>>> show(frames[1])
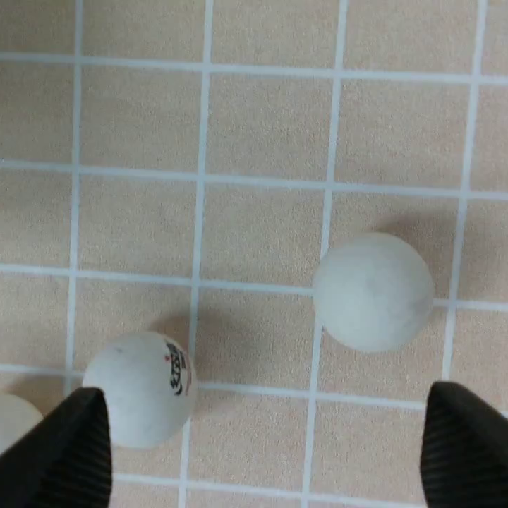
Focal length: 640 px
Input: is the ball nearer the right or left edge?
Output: Right.
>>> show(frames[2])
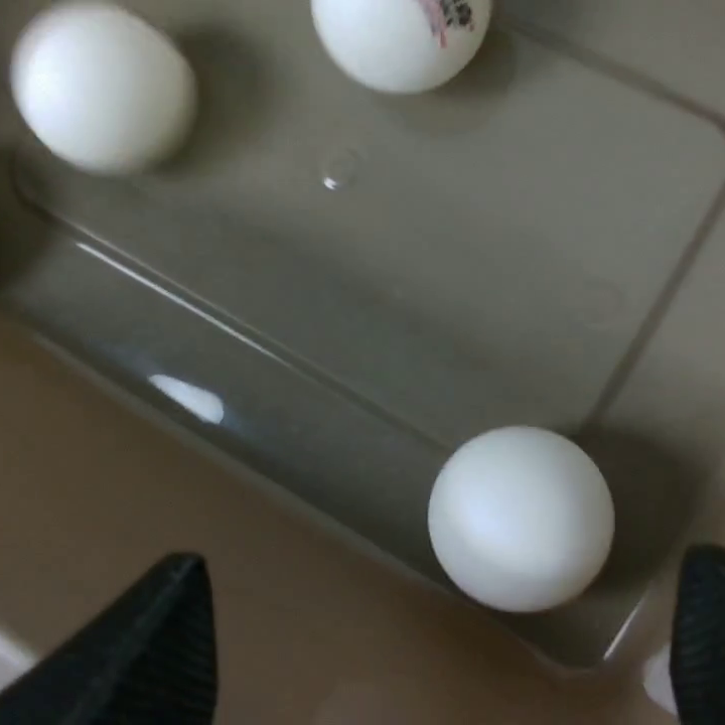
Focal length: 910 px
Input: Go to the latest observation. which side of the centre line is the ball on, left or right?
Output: Right.
